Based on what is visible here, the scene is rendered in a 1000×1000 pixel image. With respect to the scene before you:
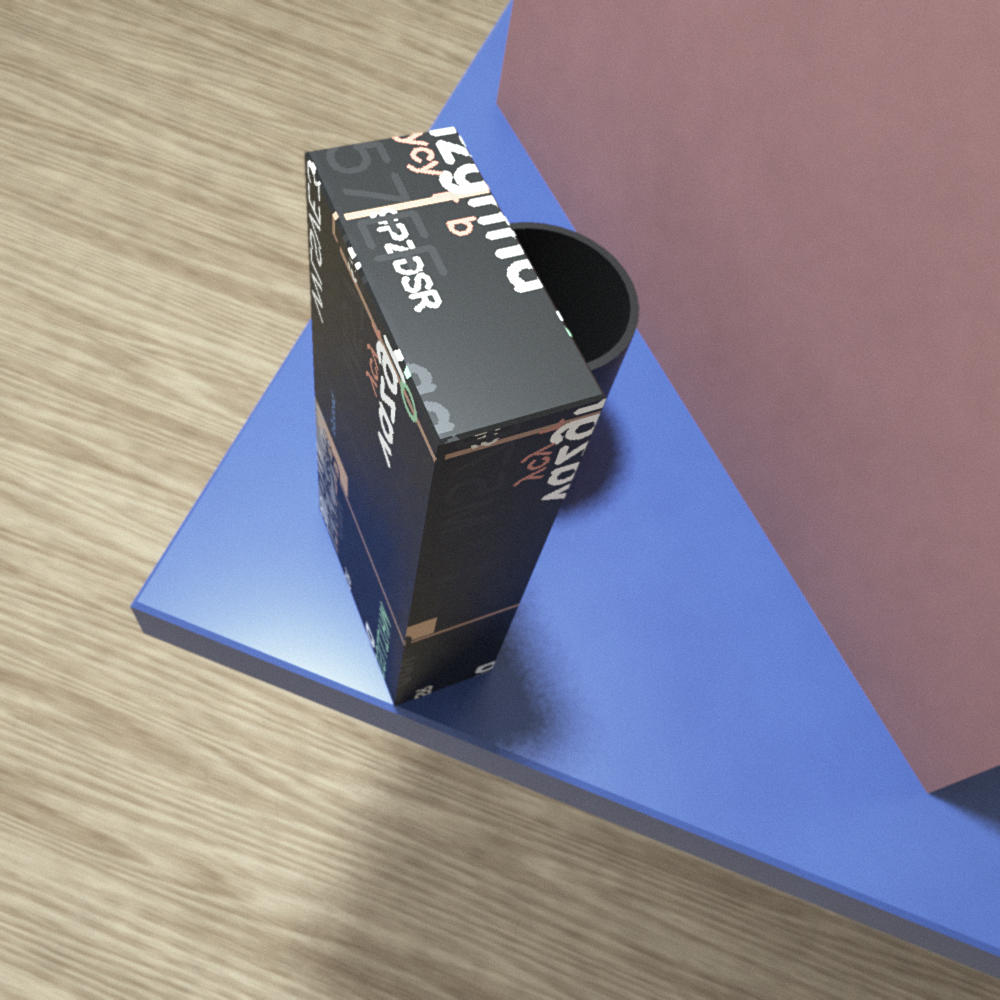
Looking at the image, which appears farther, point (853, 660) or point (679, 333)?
point (679, 333)

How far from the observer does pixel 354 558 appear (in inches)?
12.20

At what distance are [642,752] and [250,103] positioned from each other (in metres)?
1.80

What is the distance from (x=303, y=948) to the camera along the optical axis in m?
1.12

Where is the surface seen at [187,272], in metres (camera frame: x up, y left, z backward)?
(0.387, 0.532, -1.588)

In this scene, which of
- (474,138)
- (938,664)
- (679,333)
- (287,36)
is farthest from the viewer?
(287,36)

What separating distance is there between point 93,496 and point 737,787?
4.071 ft

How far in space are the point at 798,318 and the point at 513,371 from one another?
0.565ft

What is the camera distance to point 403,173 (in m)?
0.21

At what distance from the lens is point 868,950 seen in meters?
1.21

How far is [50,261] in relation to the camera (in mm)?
1557

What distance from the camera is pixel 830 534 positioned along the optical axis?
34.2 centimetres

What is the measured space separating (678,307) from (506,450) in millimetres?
222

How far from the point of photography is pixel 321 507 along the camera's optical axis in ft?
1.14

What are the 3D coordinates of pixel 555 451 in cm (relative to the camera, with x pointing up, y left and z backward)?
(1.0, -1.2, -20.0)

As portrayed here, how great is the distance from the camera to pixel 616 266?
322 mm

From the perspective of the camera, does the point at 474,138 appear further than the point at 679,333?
Yes

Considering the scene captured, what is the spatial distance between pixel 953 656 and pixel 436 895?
3.271 feet

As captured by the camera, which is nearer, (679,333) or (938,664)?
(938,664)

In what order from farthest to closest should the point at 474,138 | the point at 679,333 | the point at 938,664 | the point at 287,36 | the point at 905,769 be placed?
1. the point at 287,36
2. the point at 474,138
3. the point at 679,333
4. the point at 905,769
5. the point at 938,664

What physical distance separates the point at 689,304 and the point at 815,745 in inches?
7.00

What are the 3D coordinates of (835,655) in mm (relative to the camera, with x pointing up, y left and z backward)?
(-60, -129, -358)

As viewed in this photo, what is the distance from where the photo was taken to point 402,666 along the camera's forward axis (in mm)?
287
